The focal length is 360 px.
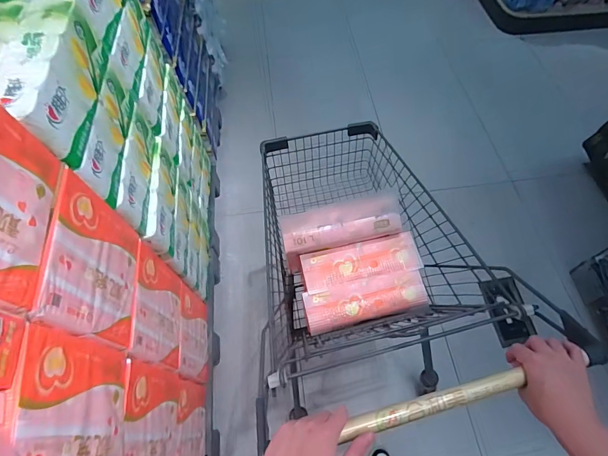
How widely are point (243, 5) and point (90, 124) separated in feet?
6.46

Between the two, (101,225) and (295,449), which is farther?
(101,225)

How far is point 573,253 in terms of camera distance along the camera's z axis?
1.54 m

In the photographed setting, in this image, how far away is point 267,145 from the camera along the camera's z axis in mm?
1069

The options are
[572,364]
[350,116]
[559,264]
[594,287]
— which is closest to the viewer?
[572,364]

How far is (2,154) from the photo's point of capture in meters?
0.56

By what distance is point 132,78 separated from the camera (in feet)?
3.32

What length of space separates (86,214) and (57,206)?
0.07 m

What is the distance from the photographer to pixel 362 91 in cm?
249.6

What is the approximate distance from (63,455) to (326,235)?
1.903 feet

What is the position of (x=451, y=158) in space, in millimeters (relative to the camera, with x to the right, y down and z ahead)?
(1101, -520, 2550)

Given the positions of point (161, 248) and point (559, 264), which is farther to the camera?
point (559, 264)

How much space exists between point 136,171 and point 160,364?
0.50 metres

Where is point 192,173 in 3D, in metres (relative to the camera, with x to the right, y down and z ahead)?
(-0.430, -0.216, 1.435)

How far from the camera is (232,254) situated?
165.2 cm

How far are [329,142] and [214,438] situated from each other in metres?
1.09

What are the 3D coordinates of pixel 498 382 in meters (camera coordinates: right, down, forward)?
(0.277, 0.219, 0.480)

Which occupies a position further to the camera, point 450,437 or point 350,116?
point 350,116

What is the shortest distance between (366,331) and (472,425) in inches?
34.20

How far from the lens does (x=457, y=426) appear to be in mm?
1279

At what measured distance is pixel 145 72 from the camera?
1099 mm

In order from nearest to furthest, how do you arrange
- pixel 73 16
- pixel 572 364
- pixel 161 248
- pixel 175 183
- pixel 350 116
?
pixel 572 364 → pixel 73 16 → pixel 161 248 → pixel 175 183 → pixel 350 116

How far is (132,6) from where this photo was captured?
3.474 feet
